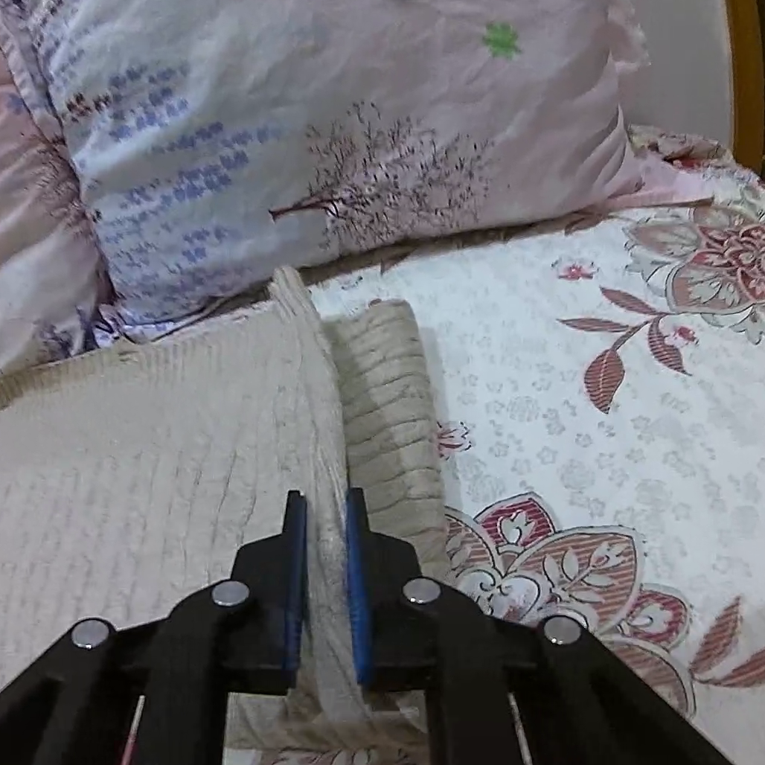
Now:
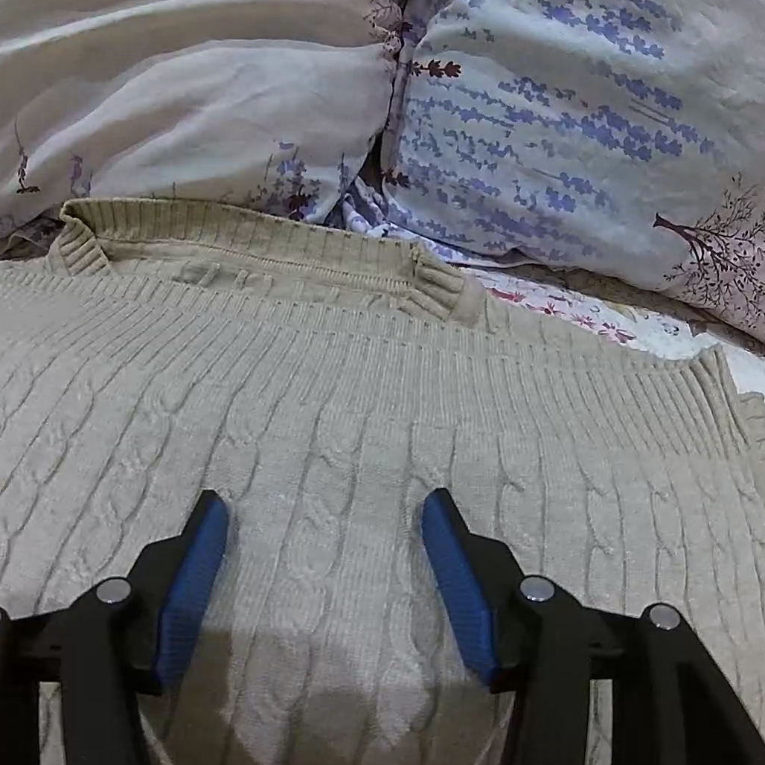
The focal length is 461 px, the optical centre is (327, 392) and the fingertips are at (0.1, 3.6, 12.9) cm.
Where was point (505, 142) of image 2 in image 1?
[143, 241]
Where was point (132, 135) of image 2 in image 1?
out of view
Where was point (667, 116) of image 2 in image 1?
[219, 141]
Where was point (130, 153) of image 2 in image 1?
out of view
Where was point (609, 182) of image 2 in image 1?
[217, 218]
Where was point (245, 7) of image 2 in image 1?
out of view
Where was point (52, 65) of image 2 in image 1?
out of view
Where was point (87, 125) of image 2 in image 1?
out of view
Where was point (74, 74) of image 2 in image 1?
out of view
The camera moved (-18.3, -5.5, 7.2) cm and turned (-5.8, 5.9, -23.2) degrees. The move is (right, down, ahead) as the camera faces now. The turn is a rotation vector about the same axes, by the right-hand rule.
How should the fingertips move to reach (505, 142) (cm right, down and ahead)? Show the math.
Match in image 1: (143, 241)
Lens distortion: too large to triangulate
Depth by eye ≈ 18.8 cm
Right of the camera ≈ 8.7 cm
Down from the camera ≈ -12.1 cm
From the fingertips = (right, down, depth) - fingertips = (8.7, -12.1, 18.8) - (0.1, 3.6, 12.9) = (8.6, -15.7, 5.9) cm
Between the fingers? no
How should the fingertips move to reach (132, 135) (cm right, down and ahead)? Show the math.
Match in image 1: out of view, so can't triangulate
Depth by eye ≈ 17.9 cm
Right of the camera ≈ -9.2 cm
Down from the camera ≈ -12.1 cm
From the fingertips = (right, down, depth) - fingertips = (-9.2, -12.1, 17.9) - (0.1, 3.6, 12.9) = (-9.3, -15.7, 5.0) cm
Between the fingers? no
